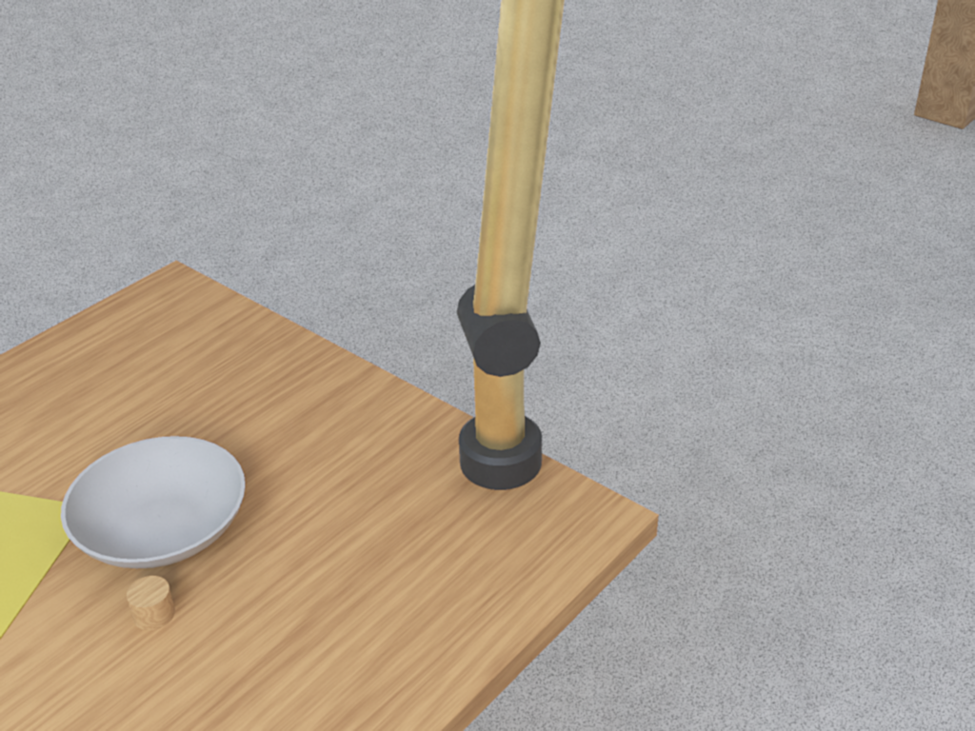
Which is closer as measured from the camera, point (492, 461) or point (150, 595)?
point (150, 595)

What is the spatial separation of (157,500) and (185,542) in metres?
0.057

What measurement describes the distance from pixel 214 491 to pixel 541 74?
1.424 ft

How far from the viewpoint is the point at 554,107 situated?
305.6 centimetres

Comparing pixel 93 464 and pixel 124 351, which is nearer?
pixel 93 464

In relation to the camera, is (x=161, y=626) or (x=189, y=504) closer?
(x=161, y=626)

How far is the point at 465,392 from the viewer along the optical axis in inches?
84.81

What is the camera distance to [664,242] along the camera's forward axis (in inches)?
99.86

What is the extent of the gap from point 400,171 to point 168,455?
188.4 centimetres

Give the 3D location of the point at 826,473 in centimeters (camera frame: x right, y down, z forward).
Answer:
(55.2, 17.6, 196.6)

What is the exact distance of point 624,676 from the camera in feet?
5.434

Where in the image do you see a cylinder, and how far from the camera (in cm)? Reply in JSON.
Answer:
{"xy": [150, 602], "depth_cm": 86.8}

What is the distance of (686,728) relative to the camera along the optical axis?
1.587 meters

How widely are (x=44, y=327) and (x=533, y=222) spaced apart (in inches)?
68.22

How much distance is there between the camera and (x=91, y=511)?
958 mm

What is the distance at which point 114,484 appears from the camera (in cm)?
98.1

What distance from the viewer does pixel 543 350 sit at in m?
2.247

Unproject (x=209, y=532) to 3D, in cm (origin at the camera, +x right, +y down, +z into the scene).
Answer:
(-21.7, 13.1, 94.7)
